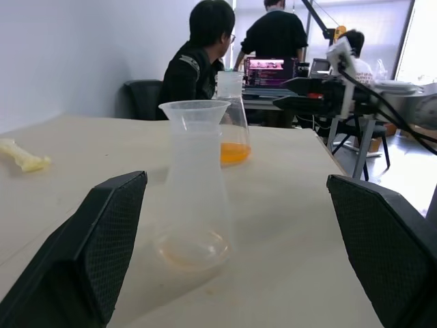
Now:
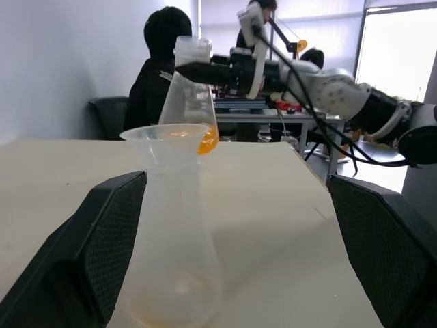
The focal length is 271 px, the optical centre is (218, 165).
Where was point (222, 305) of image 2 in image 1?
[237, 269]
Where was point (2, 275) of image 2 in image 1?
[52, 228]
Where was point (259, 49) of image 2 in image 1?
moved
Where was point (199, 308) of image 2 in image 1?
[216, 269]
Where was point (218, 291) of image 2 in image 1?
[235, 257]
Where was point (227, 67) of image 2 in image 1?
moved
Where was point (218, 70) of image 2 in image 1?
moved
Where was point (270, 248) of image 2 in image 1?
[286, 226]
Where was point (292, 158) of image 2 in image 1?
[318, 147]
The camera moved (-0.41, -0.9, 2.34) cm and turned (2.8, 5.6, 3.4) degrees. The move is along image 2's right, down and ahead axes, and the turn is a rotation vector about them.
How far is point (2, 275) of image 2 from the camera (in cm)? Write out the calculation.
Match in image 1: (52, 228)
Lens distortion: too large to triangulate
Depth by eye ≈ 26.6 cm
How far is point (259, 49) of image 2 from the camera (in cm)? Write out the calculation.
Match in image 1: it moved, so can't triangulate
Depth by eye ≈ 34.1 cm
